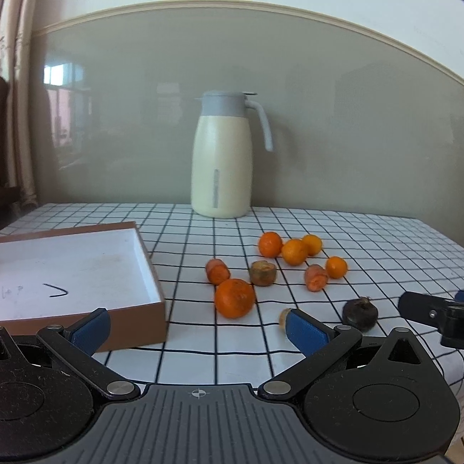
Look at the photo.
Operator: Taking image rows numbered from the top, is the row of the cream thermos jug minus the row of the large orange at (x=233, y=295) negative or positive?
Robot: Negative.
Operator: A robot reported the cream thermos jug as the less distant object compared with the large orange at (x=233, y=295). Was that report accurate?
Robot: No.
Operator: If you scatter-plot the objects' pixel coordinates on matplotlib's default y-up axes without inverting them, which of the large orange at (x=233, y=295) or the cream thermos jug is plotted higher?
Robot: The large orange.
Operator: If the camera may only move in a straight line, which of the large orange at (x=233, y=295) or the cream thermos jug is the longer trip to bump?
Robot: The cream thermos jug.
